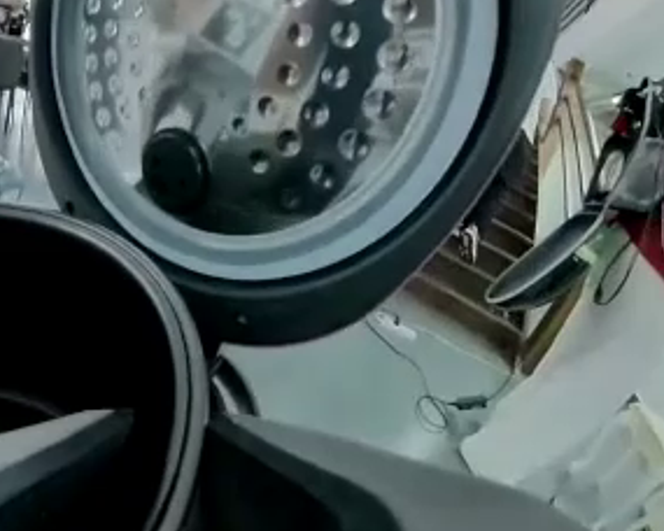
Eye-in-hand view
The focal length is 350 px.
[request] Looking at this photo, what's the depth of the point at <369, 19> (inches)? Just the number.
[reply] 4.6
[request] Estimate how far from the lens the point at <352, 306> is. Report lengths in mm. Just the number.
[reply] 149
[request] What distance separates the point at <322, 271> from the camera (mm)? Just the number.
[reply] 151
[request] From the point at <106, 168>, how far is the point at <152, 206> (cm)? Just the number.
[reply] 4.2
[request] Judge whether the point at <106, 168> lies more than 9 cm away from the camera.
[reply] yep
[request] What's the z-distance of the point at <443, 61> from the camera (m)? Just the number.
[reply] 0.112
